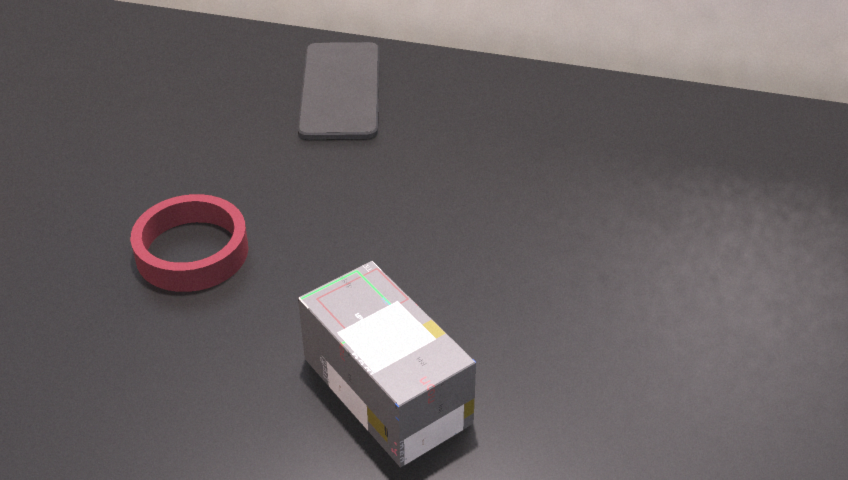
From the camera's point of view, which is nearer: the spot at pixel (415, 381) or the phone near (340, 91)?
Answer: spot at pixel (415, 381)
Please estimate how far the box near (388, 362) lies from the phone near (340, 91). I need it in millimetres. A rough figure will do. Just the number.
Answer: 412
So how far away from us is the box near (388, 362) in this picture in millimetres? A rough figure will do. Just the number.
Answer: 776
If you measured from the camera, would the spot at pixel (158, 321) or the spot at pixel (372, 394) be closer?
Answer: spot at pixel (372, 394)
